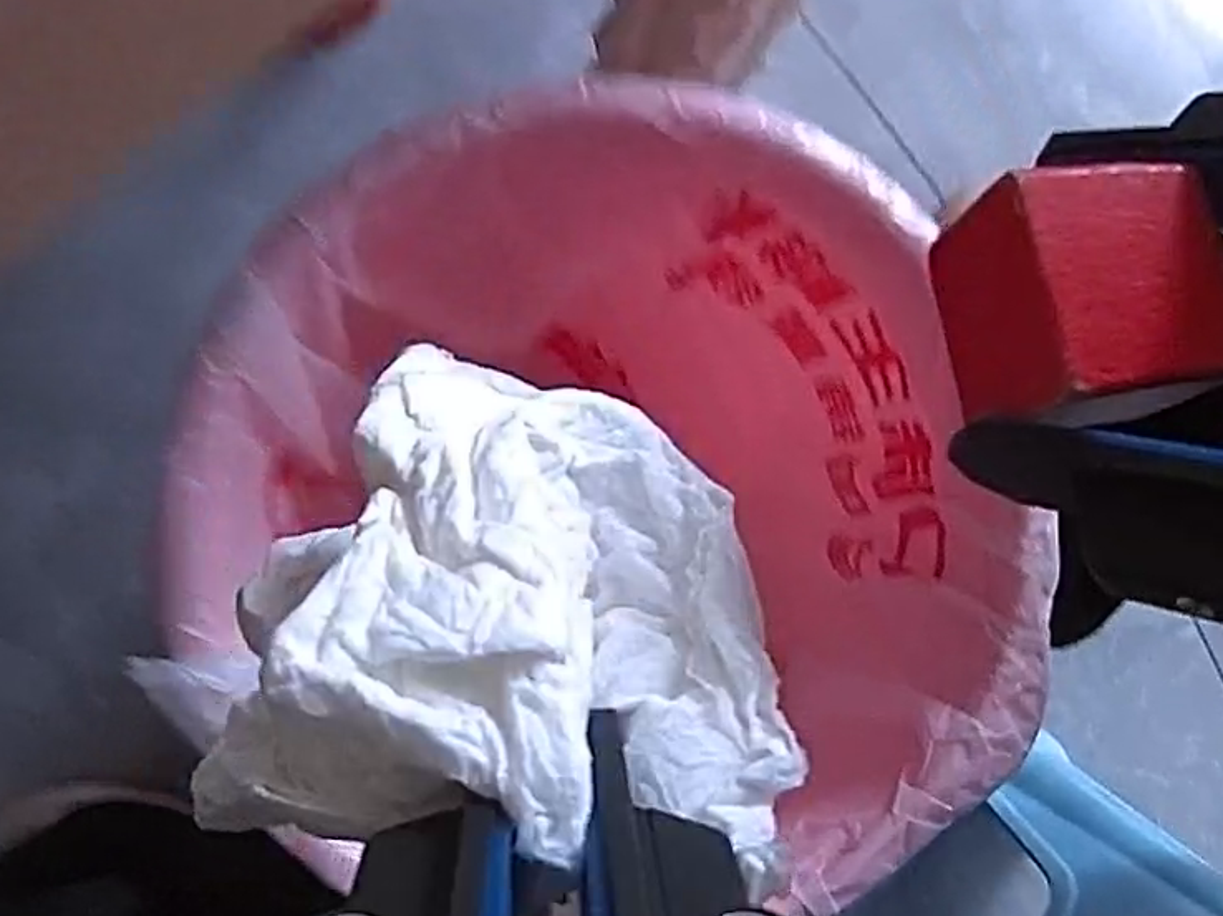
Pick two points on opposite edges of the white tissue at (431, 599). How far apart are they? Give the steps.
True span ≈ 6.5 cm
Opposite edges: (253, 578), (762, 640)
Span in the image = √((762 − 253)² + (640 − 578)²) = 513 px
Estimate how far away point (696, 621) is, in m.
0.128
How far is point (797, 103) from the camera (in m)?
0.572
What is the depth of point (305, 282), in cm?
28.1
